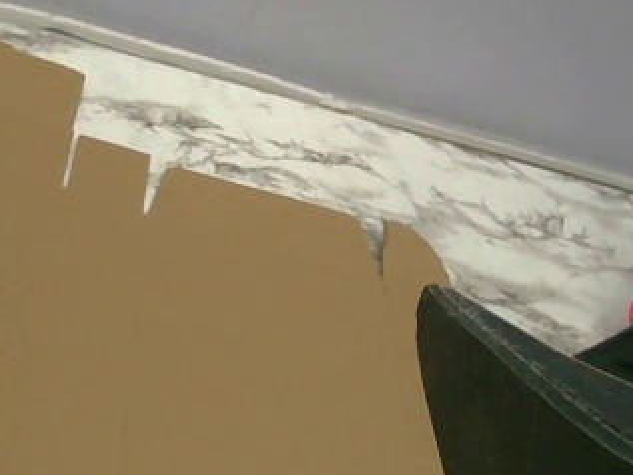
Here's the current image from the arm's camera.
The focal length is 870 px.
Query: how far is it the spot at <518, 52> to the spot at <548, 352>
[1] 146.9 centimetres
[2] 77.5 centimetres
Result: 2
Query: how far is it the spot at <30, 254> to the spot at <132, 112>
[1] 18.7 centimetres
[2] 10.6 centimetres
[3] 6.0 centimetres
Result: 1
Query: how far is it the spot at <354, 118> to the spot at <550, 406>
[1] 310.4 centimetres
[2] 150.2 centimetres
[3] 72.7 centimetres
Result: 3
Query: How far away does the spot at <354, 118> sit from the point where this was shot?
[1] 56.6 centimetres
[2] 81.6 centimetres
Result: 2
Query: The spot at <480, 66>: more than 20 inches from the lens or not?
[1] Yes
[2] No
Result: 1
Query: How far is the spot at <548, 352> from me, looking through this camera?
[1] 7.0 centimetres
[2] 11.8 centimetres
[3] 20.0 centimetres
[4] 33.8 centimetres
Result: 2
